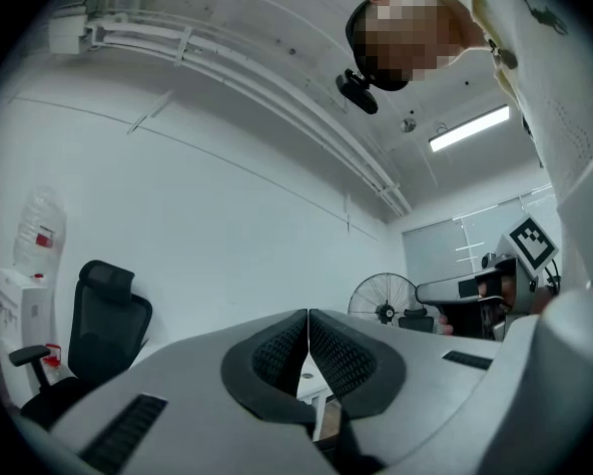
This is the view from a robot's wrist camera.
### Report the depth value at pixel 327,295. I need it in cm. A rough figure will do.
The depth is 155 cm.

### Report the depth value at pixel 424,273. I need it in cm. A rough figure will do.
The depth is 218 cm.

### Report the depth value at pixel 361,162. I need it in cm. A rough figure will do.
The depth is 190 cm.

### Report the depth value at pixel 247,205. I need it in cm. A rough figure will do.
The depth is 130 cm.

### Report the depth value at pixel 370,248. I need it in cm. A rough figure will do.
The depth is 240 cm.

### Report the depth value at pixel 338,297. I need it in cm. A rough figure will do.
The depth is 164 cm.

